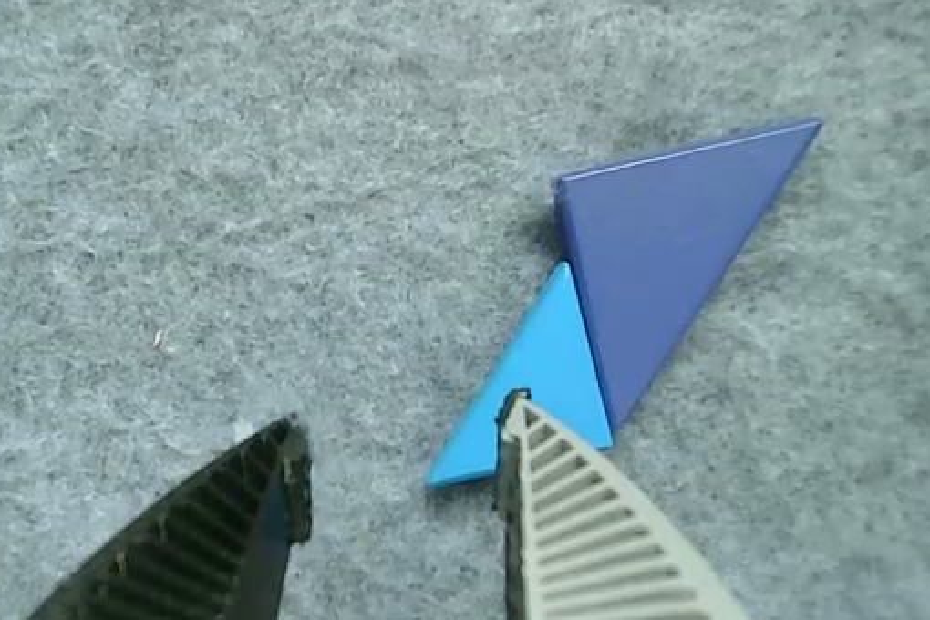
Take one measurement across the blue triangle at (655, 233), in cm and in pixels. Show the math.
True size ~ 3.2 cm
Endpoints: (567, 175), (721, 278)
Size in pixels = sqrt((721 - 567)**2 + (278 - 175)**2) = 185 px
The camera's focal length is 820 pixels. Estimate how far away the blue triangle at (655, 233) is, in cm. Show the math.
Distance = focal length * true size / size in pixels = 820 * 3.2 / 185 = 14.2 cm
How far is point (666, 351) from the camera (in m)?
0.146
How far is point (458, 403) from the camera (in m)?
0.158
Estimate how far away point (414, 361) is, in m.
0.158
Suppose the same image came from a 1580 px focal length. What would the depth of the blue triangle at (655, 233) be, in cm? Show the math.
Distance = focal length * true size / size in pixels = 1580 * 3.2 / 185 = 27.3 cm
